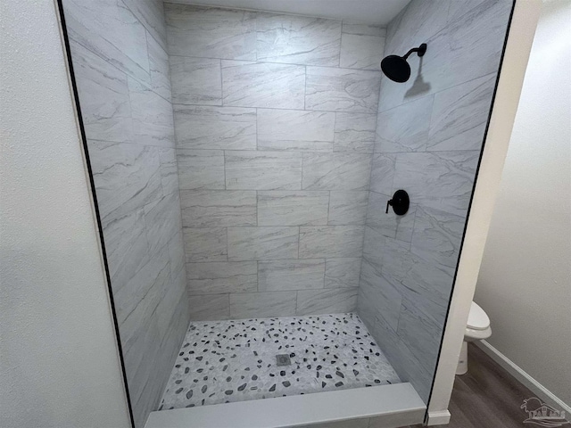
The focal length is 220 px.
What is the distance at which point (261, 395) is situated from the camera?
4.56ft

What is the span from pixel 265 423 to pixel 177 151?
178 cm

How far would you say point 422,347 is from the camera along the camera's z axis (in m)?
1.31

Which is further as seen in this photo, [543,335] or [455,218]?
[543,335]

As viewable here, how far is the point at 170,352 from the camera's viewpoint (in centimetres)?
151

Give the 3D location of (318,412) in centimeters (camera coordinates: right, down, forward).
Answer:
(19, 110, 124)

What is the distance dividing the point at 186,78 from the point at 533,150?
245 centimetres

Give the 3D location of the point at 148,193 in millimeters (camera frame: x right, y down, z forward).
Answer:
(-731, -112, 1191)

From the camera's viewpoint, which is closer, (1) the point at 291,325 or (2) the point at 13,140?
(2) the point at 13,140

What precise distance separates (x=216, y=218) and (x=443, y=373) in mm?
1764

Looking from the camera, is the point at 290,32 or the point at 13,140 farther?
the point at 290,32

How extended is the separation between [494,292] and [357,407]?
1.45m

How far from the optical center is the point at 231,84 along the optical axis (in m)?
1.60

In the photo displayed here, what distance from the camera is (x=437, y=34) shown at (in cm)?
119

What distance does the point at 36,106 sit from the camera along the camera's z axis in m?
0.57

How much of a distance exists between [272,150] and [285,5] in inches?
36.0

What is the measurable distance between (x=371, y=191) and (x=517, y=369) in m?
1.63

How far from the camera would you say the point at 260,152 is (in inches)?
67.9

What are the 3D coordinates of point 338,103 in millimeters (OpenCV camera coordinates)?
(409, -849, 1719)

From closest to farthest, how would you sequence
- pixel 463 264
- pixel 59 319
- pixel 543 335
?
pixel 59 319, pixel 463 264, pixel 543 335

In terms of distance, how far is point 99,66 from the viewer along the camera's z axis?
2.69 feet

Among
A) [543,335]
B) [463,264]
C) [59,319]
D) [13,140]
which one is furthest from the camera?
[543,335]

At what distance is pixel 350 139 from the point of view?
5.88 ft
